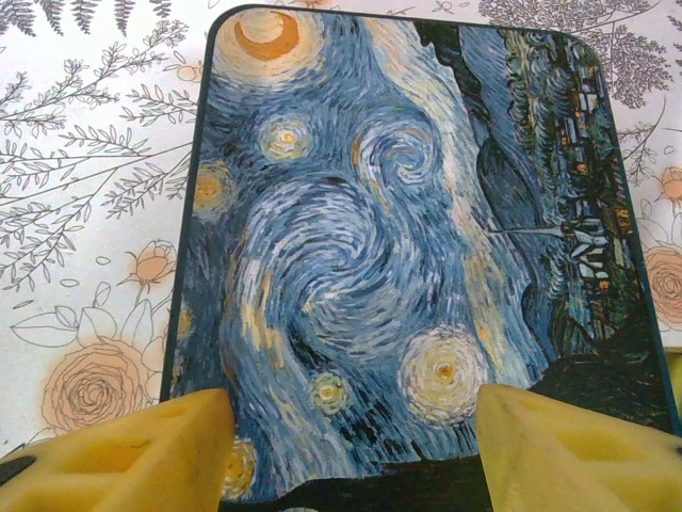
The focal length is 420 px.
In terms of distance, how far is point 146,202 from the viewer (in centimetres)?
18.9

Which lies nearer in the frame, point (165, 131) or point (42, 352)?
point (42, 352)

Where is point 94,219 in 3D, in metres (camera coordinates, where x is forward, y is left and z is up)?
(0.184, 0.108, 0.016)

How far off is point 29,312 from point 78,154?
0.074 m

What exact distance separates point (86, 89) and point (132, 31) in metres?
0.040

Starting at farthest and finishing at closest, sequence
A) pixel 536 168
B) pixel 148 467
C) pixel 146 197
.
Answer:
pixel 536 168 > pixel 146 197 > pixel 148 467

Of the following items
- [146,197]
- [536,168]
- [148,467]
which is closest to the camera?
[148,467]

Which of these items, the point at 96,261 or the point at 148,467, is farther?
the point at 96,261

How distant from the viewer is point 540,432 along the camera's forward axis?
67mm

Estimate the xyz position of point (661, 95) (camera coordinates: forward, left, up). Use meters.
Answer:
(0.236, -0.184, 0.092)

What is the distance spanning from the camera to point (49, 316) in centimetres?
17.0

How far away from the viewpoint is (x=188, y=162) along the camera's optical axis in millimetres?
197

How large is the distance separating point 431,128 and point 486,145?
3.1 cm

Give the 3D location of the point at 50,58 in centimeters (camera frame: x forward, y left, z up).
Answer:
(20.6, 14.3, 9.8)

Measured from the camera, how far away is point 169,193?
0.627 feet

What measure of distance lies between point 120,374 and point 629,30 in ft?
1.083

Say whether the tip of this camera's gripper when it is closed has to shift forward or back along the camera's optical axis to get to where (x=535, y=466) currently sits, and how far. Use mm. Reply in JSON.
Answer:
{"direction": "back", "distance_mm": 29}

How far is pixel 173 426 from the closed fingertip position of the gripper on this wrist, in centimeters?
3.7

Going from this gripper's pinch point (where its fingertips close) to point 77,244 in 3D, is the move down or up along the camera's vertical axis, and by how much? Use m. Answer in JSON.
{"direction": "up", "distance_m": 0.039}

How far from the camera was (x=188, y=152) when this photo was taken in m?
0.198

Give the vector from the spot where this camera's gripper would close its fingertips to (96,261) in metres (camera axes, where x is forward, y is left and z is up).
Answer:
(0.086, 0.106, 0.032)

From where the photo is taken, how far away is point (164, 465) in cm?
6.4

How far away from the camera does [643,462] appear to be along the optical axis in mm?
60

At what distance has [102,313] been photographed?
6.80 inches

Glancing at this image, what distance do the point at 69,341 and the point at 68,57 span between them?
5.59 inches

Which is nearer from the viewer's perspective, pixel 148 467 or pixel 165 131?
pixel 148 467

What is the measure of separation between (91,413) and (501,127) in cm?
23.2
